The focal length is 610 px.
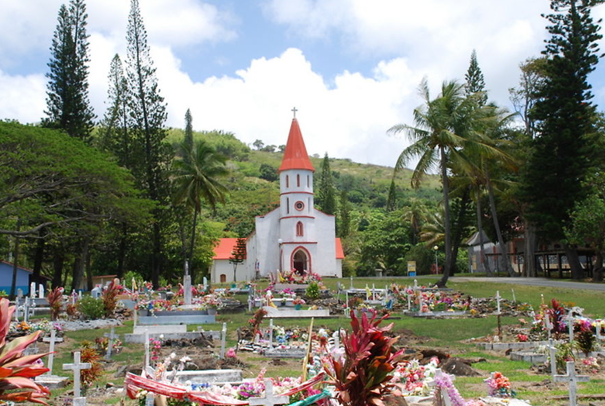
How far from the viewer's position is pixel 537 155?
1336 inches

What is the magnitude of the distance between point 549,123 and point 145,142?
77.3 ft

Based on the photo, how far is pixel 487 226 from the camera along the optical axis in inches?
1756

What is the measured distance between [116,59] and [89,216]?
1839cm

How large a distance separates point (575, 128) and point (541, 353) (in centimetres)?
2533

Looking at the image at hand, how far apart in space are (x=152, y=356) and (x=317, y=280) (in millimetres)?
20216

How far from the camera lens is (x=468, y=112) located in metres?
28.8

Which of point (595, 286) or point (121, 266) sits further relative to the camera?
point (121, 266)

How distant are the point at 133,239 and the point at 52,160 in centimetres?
1662

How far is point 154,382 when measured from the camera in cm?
664

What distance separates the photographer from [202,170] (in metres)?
38.9

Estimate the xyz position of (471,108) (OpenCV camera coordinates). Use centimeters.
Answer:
(793, -443, 2879)

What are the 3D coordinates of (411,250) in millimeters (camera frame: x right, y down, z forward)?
(9113, 3974, 51016)

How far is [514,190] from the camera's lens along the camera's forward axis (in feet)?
119

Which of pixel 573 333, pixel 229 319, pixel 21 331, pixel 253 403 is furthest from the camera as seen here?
pixel 229 319

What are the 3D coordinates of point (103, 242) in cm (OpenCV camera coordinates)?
(-1202, 241, 3654)

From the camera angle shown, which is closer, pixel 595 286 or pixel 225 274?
pixel 595 286

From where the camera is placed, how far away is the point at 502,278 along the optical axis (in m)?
33.7

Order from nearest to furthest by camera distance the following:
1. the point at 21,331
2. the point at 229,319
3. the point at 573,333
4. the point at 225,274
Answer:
the point at 573,333, the point at 21,331, the point at 229,319, the point at 225,274

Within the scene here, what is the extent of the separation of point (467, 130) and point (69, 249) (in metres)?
22.6

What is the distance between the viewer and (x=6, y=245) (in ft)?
128

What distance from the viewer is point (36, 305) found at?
24.1m

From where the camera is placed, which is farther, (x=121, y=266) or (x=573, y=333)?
(x=121, y=266)
